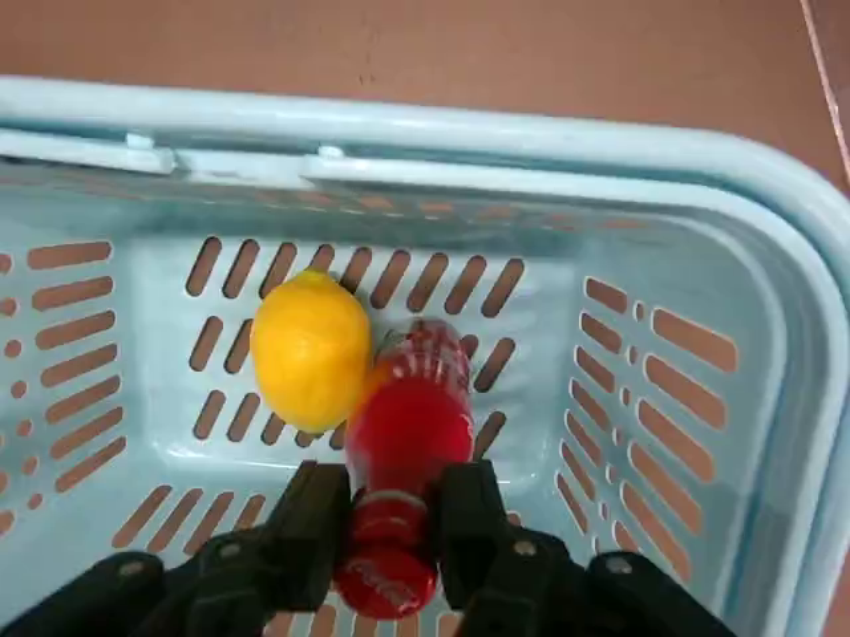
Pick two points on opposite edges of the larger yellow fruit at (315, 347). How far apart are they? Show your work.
Physical span ≈ 6.9 cm
Opposite edges: (264, 399), (359, 304)
Span in the image = √((359 - 264)² + (399 - 304)²) = 134 px
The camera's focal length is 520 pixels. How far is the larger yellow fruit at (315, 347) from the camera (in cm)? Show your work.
Depth = focal length × physical span / span in the image = 520 × 6.9 / 134 = 26.8 cm
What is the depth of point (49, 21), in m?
0.273
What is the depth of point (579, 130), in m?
0.111
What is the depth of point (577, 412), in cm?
28.4
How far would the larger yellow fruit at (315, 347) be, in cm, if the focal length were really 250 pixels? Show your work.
Depth = focal length × physical span / span in the image = 250 × 6.9 / 134 = 12.9 cm
